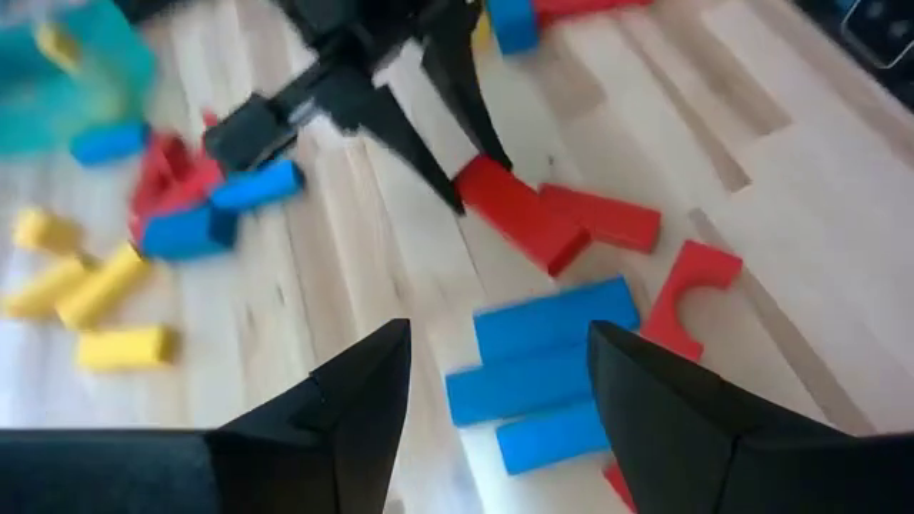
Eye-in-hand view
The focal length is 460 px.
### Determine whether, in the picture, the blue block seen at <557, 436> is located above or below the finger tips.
below

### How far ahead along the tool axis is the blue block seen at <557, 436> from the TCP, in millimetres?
97mm

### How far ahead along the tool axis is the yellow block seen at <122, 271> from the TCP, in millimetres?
240mm

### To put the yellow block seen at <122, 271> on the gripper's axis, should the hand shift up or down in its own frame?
down

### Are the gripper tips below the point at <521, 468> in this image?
no

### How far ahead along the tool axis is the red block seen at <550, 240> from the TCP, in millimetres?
90mm

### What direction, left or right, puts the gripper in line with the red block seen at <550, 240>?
right

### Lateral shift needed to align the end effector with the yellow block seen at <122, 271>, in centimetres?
27.9cm left

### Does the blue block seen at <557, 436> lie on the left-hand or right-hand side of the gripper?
right

